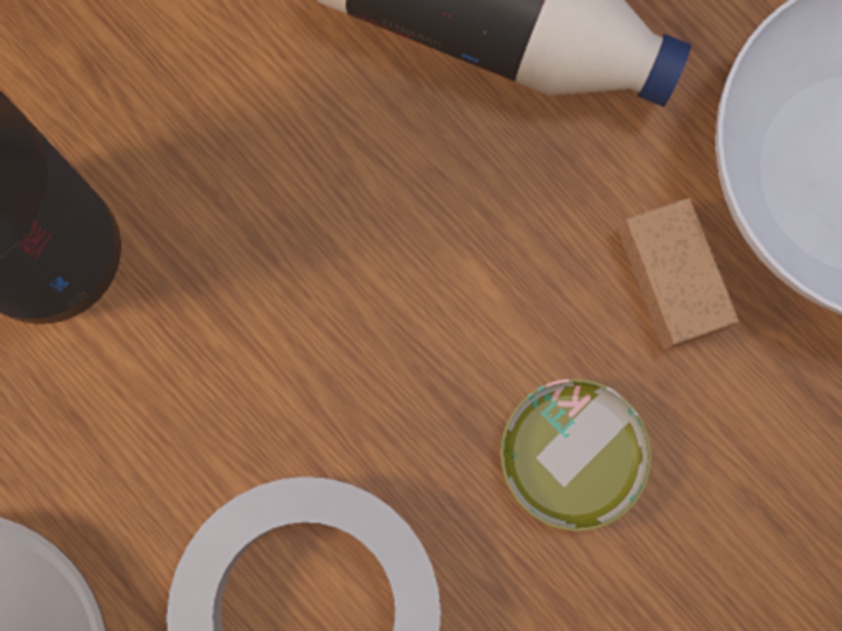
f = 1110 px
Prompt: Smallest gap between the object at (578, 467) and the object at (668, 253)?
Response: 3.1 cm.

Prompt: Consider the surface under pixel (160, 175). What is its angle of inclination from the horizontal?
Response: 0°.

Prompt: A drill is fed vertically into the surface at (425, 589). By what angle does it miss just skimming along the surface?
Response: 90°.

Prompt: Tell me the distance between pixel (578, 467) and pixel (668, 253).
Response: 10.4 cm.

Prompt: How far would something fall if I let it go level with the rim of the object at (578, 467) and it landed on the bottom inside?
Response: 0.9 cm.

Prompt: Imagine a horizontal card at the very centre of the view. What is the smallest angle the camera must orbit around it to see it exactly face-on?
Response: 10°.

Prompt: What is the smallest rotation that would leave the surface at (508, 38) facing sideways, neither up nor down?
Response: 40°.

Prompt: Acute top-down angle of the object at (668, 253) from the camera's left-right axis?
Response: 71°.

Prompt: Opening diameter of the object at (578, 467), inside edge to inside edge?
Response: 6.4 cm.

